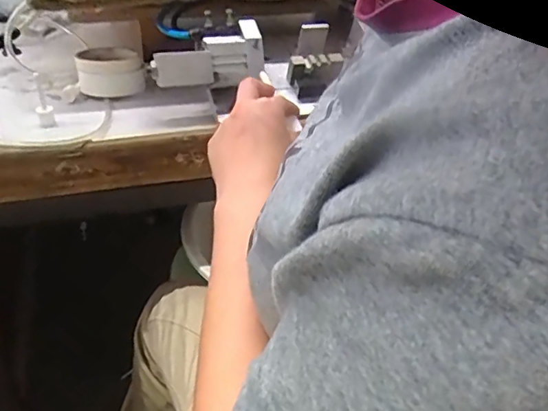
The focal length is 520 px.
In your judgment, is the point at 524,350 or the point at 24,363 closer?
the point at 524,350

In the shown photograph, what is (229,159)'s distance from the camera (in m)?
0.39

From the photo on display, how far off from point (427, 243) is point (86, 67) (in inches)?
27.41

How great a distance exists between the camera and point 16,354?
85.4 cm

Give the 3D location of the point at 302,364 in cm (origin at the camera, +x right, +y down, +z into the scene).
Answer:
(0.8, 4.3, 13.9)

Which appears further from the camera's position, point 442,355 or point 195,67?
point 195,67

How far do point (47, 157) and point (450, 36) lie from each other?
1.668 ft

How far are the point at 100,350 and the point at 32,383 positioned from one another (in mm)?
139

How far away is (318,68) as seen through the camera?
659 mm

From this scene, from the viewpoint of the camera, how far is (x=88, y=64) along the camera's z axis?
27.69 inches

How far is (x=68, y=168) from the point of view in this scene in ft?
1.91

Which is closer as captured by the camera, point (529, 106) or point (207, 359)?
point (529, 106)

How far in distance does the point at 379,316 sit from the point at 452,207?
0.099 ft

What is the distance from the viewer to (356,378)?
11.3 cm

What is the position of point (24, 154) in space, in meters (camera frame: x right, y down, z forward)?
(-0.273, -0.055, 0.563)

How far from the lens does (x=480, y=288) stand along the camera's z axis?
3.43 inches

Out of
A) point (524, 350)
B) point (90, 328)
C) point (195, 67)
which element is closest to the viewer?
point (524, 350)

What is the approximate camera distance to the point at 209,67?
0.60 m

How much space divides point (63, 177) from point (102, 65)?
0.21m

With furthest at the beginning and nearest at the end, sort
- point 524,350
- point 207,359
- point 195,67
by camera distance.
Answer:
1. point 195,67
2. point 207,359
3. point 524,350

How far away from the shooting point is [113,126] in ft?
2.08

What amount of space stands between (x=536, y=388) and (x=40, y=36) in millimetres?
1001

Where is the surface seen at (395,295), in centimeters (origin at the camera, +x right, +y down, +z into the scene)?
(2.5, 1.8, 10.6)
